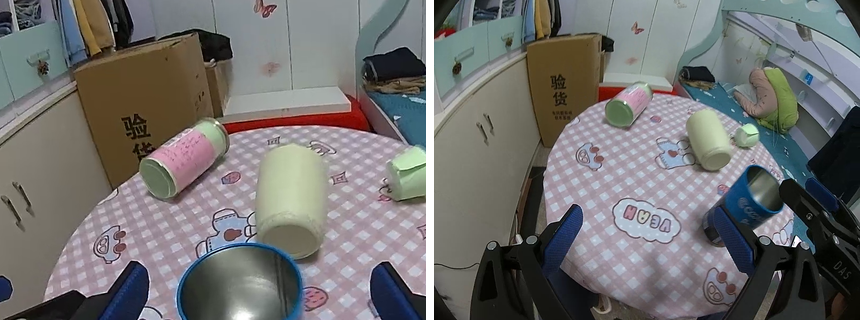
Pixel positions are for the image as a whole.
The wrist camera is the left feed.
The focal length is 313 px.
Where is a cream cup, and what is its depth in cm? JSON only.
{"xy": [291, 201], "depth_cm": 28.3}
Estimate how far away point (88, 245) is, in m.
0.362
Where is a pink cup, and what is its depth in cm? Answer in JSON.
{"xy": [184, 165], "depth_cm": 41.0}
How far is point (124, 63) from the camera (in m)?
0.962
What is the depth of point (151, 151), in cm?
116.7
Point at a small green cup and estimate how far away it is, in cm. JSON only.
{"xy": [410, 173], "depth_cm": 32.9}
